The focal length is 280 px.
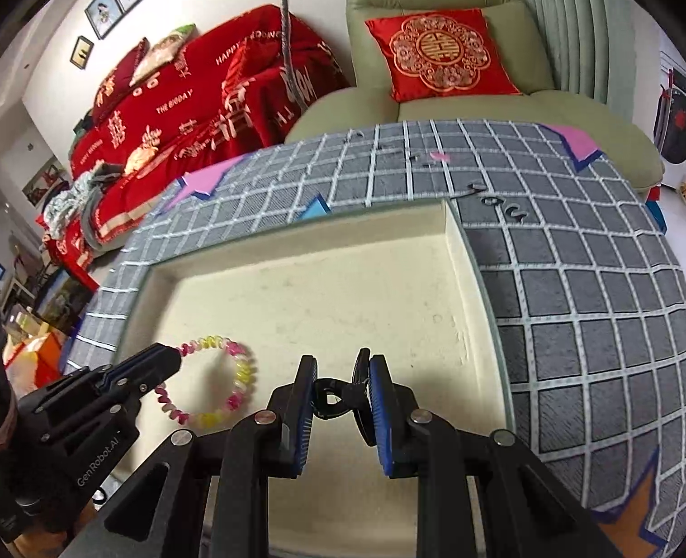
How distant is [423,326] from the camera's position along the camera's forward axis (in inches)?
6.49

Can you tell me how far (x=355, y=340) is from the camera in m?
0.17

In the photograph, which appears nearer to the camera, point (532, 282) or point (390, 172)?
point (532, 282)

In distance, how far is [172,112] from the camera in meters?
1.18

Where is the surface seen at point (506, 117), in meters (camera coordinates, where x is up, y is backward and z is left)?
(0.395, -0.502, -0.392)

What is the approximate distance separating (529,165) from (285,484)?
355 millimetres

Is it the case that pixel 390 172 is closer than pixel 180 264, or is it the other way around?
pixel 180 264

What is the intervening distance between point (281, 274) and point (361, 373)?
12.7 centimetres

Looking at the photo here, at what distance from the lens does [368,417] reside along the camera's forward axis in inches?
4.08

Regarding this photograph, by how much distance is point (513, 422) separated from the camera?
9.2cm

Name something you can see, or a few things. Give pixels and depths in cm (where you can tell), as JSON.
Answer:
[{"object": "small black clip", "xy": [334, 393], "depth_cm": 10.9}, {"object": "grey checked tablecloth", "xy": [596, 312]}, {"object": "green armchair", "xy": [484, 107], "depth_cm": 55.4}, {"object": "red cushion", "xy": [438, 54]}, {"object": "cream tray", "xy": [456, 225], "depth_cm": 16.5}]

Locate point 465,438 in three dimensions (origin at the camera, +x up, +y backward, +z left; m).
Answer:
(-0.046, -0.065, -0.036)

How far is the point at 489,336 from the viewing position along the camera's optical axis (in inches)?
4.79

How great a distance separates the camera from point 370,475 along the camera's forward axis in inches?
4.67

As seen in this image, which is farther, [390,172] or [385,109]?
[385,109]

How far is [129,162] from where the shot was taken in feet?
4.06

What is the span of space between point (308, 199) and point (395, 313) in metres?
0.16

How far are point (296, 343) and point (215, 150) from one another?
0.84 metres
